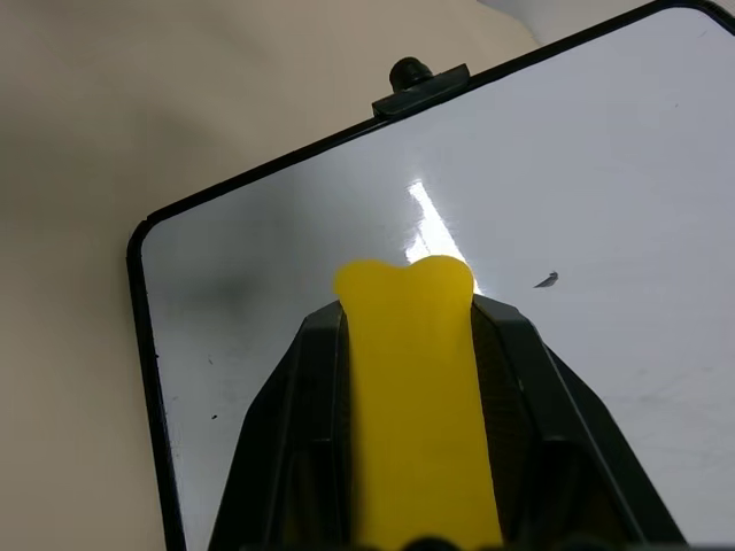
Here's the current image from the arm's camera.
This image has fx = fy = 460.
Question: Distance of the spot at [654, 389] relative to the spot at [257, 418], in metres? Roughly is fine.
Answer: 0.09 m

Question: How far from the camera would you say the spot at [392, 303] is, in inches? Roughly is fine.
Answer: 4 in

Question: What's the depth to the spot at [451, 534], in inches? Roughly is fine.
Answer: 3 in

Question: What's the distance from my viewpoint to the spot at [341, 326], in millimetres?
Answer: 89 mm

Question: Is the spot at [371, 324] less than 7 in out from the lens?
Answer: Yes

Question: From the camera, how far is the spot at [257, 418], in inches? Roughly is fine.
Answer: 3 in

